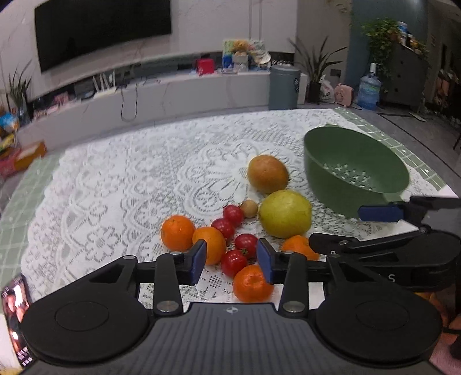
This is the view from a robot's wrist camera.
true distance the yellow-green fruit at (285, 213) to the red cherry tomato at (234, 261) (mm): 83
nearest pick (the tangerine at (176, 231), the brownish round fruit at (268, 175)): tangerine
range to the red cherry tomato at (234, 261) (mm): 233
